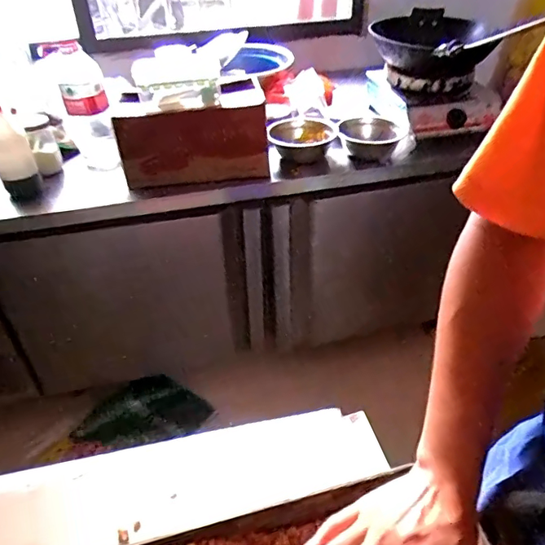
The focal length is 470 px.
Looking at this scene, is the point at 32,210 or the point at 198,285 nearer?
the point at 32,210

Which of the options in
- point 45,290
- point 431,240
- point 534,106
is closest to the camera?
point 534,106

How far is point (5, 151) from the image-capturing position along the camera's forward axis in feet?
2.948

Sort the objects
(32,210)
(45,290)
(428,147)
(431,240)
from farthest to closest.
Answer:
(431,240) → (428,147) → (45,290) → (32,210)

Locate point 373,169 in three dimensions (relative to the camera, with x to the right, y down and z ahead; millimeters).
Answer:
(266, -271, 1236)

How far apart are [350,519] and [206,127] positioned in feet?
2.958

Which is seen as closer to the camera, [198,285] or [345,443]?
[345,443]

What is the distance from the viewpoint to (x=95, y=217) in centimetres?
101.5

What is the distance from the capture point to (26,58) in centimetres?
100.2

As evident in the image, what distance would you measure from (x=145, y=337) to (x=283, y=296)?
1.373 ft

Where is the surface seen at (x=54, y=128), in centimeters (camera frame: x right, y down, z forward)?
(-48.9, -32.3, 105.1)

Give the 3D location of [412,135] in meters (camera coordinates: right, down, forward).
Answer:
(0.369, -0.360, 1.236)

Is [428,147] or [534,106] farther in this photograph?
[428,147]

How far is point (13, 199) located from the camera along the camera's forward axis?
3.193ft

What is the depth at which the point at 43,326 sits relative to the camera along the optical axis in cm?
116.6

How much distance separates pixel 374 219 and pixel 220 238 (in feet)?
1.459

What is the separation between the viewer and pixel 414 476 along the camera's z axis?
17.68 inches

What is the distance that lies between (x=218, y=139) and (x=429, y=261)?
773 millimetres

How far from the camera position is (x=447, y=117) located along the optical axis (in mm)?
1289

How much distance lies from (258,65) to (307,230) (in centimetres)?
57.9

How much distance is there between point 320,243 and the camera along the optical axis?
1307mm

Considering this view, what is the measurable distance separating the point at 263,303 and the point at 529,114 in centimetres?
110.1

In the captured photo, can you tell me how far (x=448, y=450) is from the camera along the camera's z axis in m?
0.434
